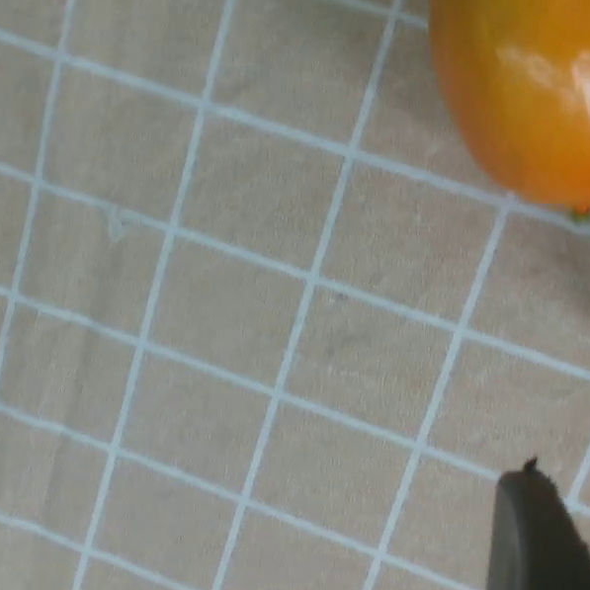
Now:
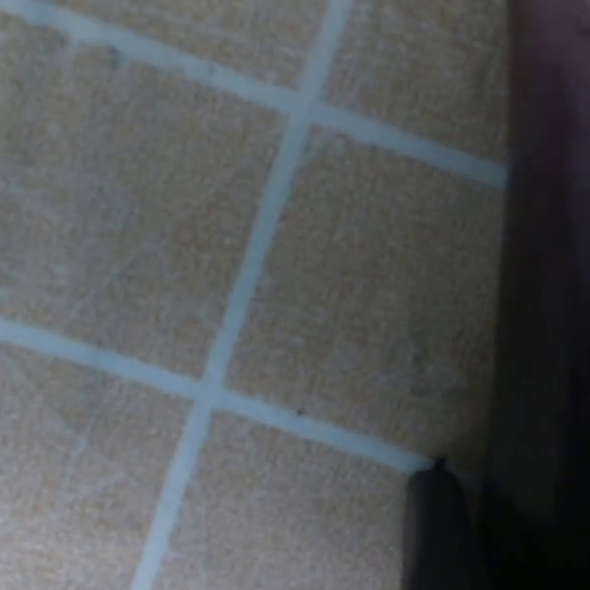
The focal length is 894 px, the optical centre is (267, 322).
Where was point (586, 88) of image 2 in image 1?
out of view
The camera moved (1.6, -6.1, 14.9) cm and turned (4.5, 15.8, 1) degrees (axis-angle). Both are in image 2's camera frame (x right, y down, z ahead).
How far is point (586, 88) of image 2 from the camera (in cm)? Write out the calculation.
Match in image 1: out of view, so can't triangulate
Depth ≈ 9.7 cm
